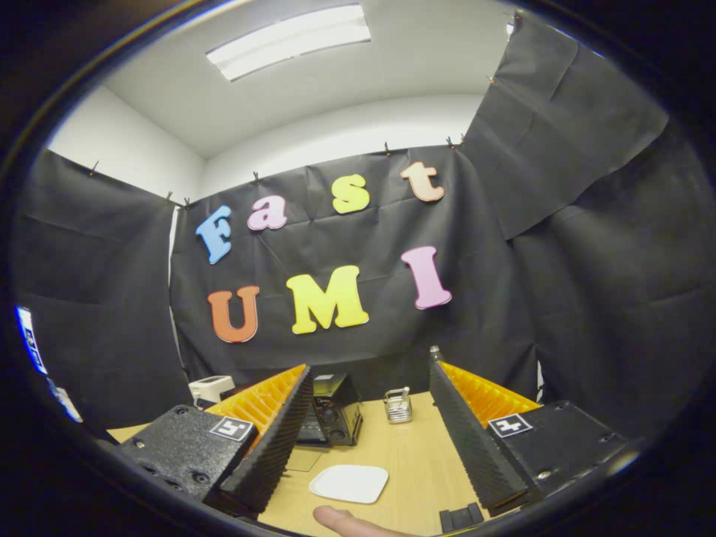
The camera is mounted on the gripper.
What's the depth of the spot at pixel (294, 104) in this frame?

It's 2043 millimeters away.

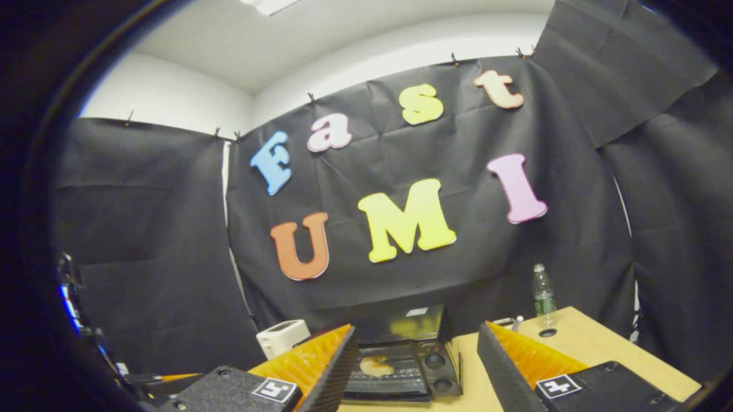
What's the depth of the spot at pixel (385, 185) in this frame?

It's 1060 millimeters away.

